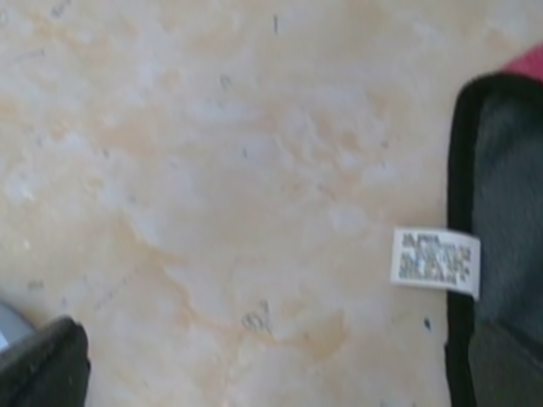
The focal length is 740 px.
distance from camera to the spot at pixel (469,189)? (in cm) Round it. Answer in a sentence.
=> The distance from the camera to the spot at pixel (469,189) comes out to 27 cm.
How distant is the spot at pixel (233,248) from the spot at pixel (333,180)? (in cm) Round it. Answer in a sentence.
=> The distance of the spot at pixel (333,180) from the spot at pixel (233,248) is about 5 cm.
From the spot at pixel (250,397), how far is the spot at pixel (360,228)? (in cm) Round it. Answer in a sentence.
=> The vector from the spot at pixel (250,397) to the spot at pixel (360,228) has a length of 7 cm.
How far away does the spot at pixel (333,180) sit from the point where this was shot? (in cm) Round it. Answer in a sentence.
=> The range from the camera to the spot at pixel (333,180) is 28 cm.
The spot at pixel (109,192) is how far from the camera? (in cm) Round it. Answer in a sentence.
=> From the lens, the spot at pixel (109,192) is about 29 cm away.
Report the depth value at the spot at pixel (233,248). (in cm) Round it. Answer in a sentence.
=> The spot at pixel (233,248) is at a depth of 28 cm.
